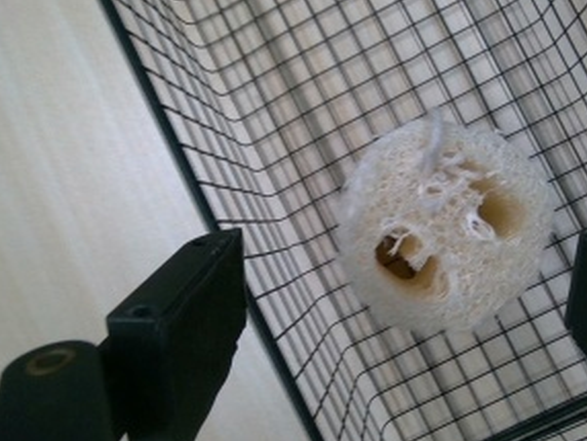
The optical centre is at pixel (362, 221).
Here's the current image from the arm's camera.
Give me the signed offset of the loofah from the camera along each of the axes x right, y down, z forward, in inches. [0.9, -0.1, 4.9]
